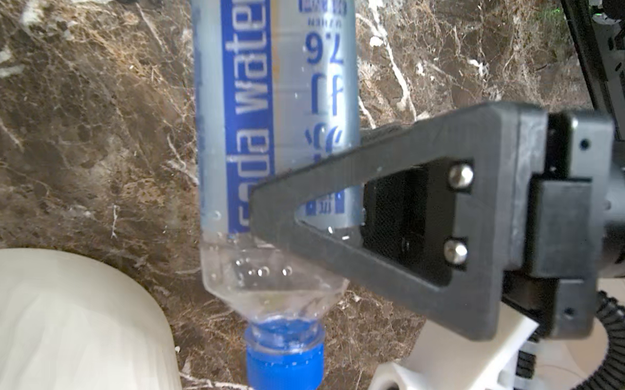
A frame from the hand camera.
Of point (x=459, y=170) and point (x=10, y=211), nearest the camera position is point (x=459, y=170).
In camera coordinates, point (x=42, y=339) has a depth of 17.1 cm.
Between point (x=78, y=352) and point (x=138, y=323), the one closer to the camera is point (x=78, y=352).
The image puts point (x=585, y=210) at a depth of 10.5 cm.
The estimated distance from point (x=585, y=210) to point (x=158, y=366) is 23.0 cm.
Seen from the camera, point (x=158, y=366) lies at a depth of 21.9 cm.
